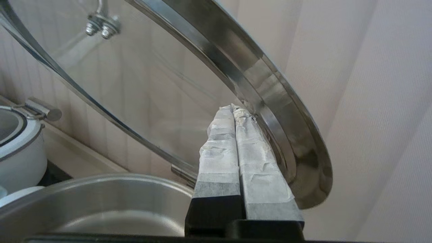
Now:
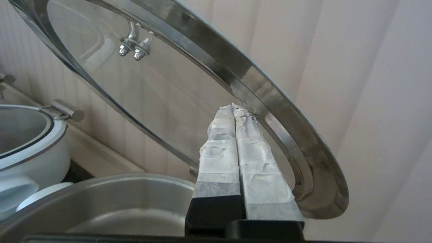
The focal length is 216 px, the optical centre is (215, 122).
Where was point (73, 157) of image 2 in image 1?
[50, 158]
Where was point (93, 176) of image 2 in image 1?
[71, 177]
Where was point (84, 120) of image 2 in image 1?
[62, 120]
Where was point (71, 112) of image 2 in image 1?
[47, 111]
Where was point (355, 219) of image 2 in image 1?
[339, 213]
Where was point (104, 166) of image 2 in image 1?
[84, 167]
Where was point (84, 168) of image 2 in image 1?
[62, 169]
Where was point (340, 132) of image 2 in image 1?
[322, 125]
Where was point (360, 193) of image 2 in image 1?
[343, 187]
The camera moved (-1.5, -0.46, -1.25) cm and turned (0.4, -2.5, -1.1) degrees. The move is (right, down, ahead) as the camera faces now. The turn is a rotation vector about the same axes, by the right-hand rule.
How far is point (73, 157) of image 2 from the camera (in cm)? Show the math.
In image 1: (50, 158)
Lens distortion: small
Without the rotation = (50, 158) rotated by (-0.4, 2.5, 1.1) degrees = (64, 155)
Parallax in x = 64 − 73 = -9 px, too small to triangulate
Depth ≈ 57.9 cm
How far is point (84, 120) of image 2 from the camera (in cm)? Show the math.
In image 1: (62, 120)
Lens distortion: small
Without the rotation = (62, 120) rotated by (-0.4, 2.5, 1.1) degrees = (76, 119)
Parallax in x = 76 − 84 = -8 px, too small to triangulate
Depth ≈ 64.9 cm
